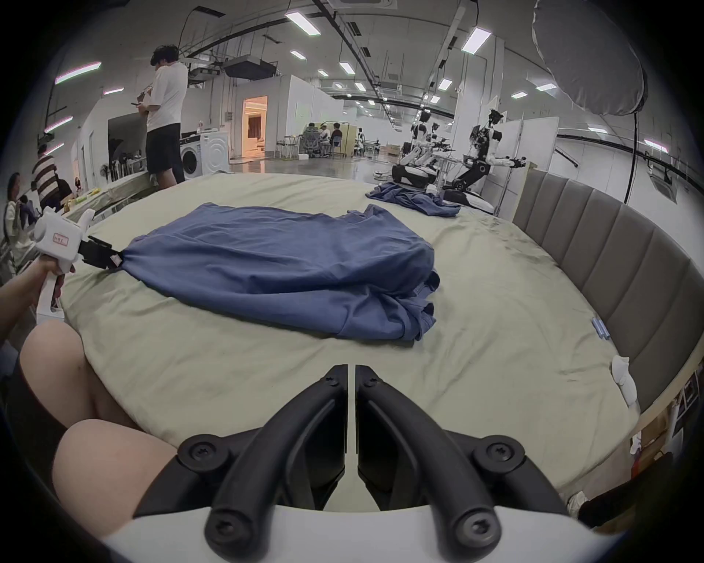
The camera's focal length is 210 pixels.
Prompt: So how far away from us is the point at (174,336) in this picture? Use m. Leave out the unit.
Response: 0.186

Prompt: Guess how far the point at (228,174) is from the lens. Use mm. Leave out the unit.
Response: 1014

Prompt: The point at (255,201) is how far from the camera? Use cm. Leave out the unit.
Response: 58.1

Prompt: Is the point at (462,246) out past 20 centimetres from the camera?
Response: yep

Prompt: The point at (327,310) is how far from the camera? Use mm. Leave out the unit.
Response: 244

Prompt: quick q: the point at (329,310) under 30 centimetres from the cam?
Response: yep

